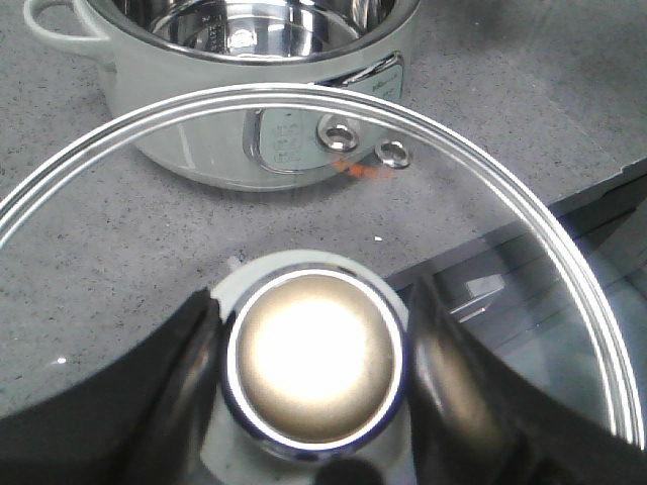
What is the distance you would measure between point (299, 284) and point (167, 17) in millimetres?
384

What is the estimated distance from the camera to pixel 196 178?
36.3cm

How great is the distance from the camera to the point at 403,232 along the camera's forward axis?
385 mm

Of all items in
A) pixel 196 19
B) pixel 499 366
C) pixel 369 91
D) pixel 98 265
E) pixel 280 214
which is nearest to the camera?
pixel 499 366

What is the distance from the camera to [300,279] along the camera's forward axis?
0.113 meters

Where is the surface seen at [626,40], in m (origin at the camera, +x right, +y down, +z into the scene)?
(0.339, -0.202, 0.561)

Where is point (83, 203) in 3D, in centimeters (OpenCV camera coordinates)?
(-18.2, -1.3, 37.7)

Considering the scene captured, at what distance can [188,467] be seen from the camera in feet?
0.305

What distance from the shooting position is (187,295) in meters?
0.340

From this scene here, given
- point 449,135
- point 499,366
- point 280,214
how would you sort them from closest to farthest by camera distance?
point 499,366, point 449,135, point 280,214

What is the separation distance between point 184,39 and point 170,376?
0.404 m

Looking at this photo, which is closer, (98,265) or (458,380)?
(458,380)

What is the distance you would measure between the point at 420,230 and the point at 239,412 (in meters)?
0.304

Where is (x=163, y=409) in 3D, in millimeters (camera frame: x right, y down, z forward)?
(-25, 30, 79)

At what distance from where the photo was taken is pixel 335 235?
14.93 inches

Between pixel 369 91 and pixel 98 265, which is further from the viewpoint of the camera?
pixel 98 265

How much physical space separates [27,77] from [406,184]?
1.162 ft

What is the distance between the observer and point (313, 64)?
29.3 cm

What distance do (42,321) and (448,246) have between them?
287 mm

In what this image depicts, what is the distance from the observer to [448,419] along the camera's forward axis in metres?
0.090

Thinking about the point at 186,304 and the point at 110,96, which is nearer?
the point at 186,304

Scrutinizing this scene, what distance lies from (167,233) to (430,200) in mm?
208

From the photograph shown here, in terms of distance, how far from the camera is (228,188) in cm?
36.8
